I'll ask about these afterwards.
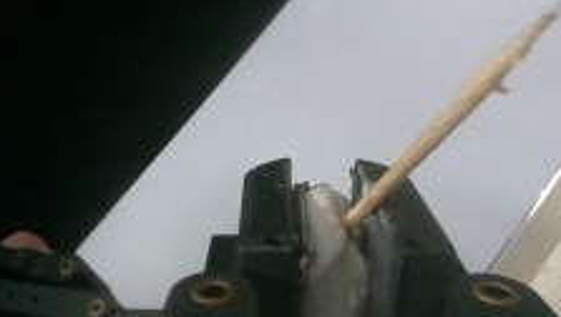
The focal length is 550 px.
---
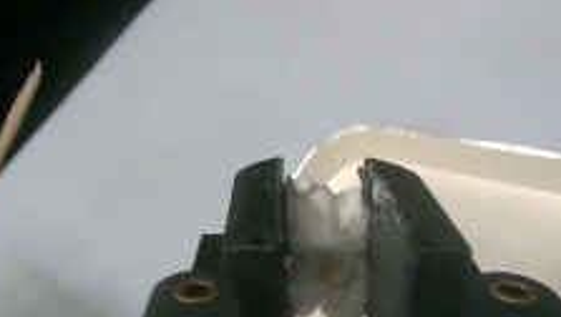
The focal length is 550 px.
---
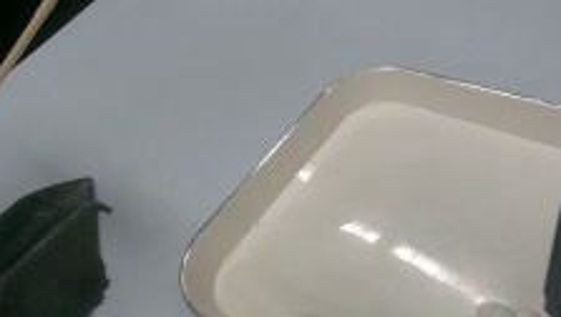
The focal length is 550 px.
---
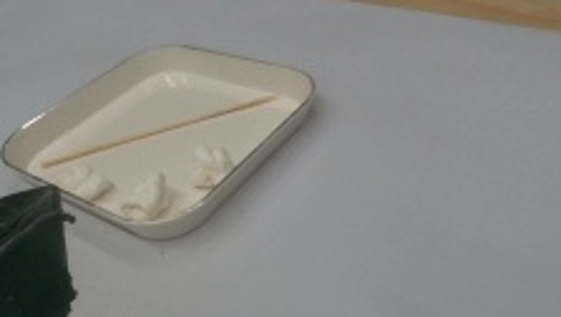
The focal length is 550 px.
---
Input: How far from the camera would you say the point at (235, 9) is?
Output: 47.8 centimetres
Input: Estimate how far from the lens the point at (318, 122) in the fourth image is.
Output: 32.7 centimetres
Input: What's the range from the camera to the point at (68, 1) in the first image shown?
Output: 85.4 centimetres
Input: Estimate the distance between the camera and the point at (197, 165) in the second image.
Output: 34.8 centimetres
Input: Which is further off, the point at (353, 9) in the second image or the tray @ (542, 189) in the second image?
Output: the point at (353, 9) in the second image
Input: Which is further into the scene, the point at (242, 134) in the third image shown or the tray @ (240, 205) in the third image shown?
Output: the point at (242, 134) in the third image shown
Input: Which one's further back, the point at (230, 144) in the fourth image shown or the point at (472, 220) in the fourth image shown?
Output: the point at (230, 144) in the fourth image shown
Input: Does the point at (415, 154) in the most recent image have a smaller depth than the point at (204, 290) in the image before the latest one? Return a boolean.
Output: false
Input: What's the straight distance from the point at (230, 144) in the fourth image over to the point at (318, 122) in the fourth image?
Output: 5.4 centimetres
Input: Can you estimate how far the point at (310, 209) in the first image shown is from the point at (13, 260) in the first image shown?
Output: 12.9 centimetres
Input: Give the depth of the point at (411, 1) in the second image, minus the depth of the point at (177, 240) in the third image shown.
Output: 8.0 centimetres
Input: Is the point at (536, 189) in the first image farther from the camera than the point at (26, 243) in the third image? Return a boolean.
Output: true
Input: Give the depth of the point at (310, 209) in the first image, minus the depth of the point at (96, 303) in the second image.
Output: -20.7 centimetres
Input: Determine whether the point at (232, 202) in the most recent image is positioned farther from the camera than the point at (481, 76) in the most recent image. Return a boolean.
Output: false
